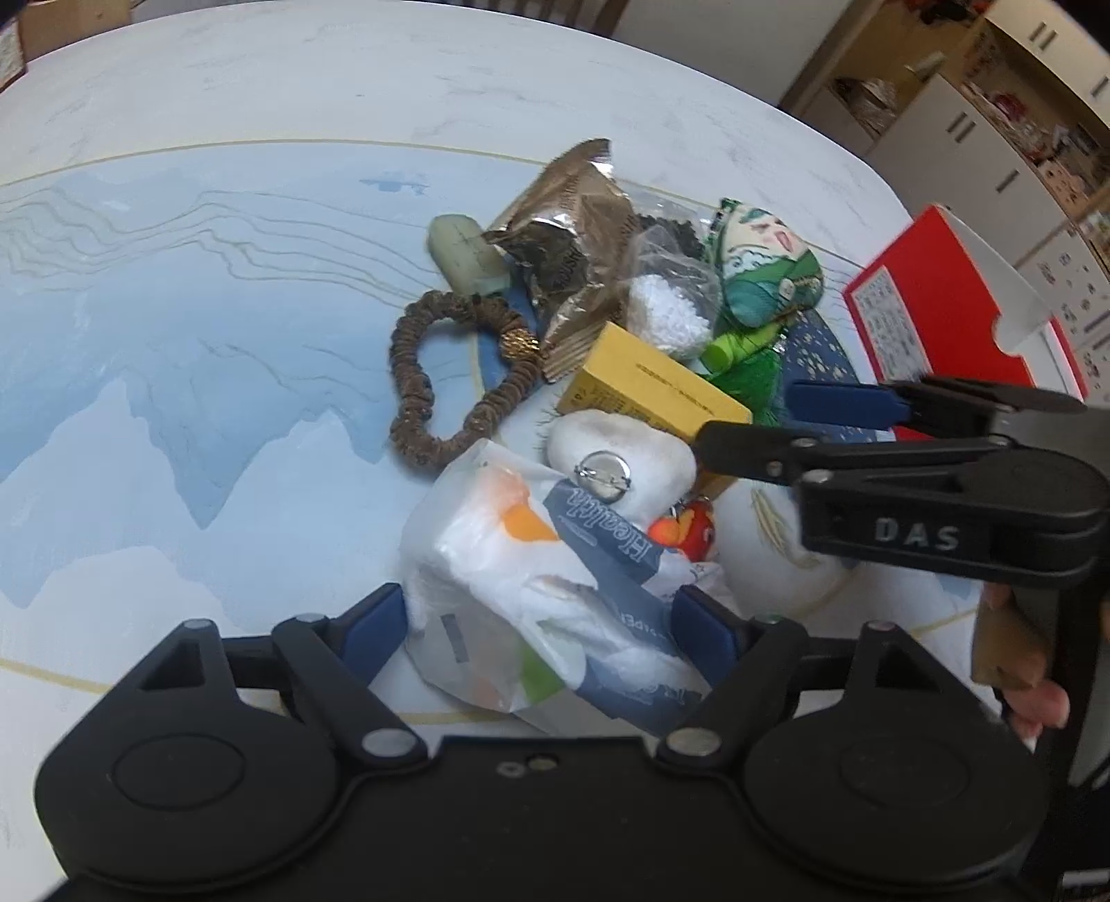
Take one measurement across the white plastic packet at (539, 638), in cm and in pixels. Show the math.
Actual span ≈ 6.3 cm
Edges: (500, 711), (609, 508)
Span in the image = √((609 - 500)² + (711 - 508)²) = 230 px
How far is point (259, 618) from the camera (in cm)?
14.6
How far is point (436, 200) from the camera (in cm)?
23.5
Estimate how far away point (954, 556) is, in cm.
9.0
